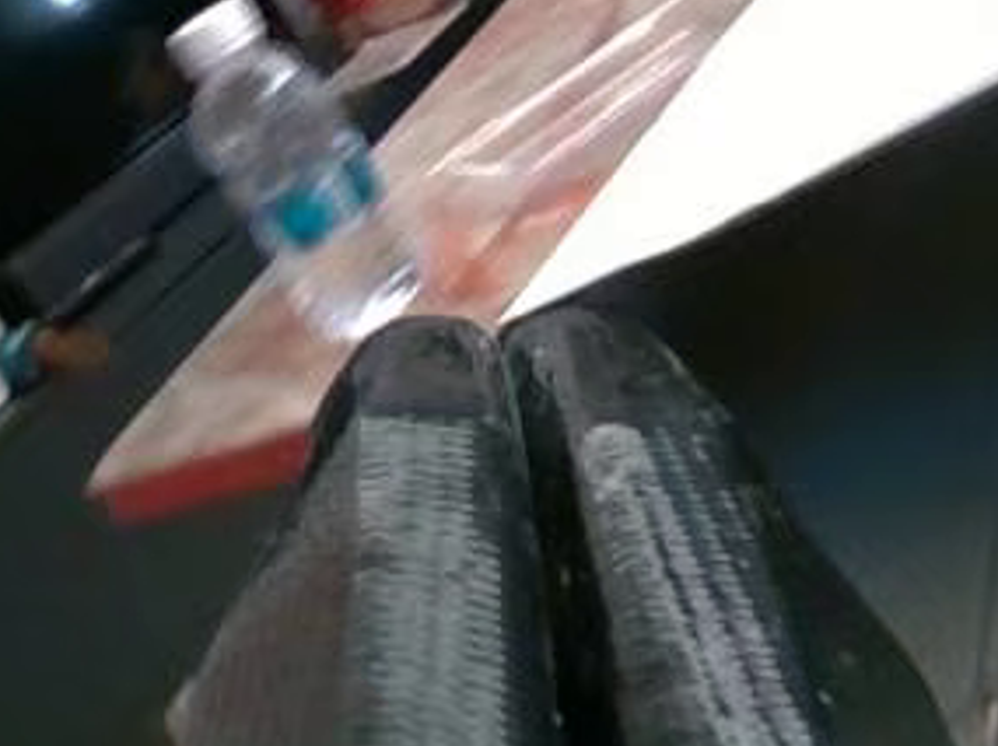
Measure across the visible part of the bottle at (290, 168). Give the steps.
Real span ≈ 5.5 cm
Endpoints: (235, 204), (353, 128)
Span in pixels = √((353 − 235)² + (204 − 128)²) = 140 px
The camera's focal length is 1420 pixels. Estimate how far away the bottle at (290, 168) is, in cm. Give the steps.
Distance = focal length × real span ÷ span in pixels = 1420 × 5.5 ÷ 140 = 55.8 cm
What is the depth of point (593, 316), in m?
0.090
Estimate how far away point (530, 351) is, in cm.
8.7
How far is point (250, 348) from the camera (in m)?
0.631
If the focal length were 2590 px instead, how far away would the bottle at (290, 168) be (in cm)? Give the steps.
Distance = focal length × real span ÷ span in pixels = 2590 × 5.5 ÷ 140 = 101.8 cm
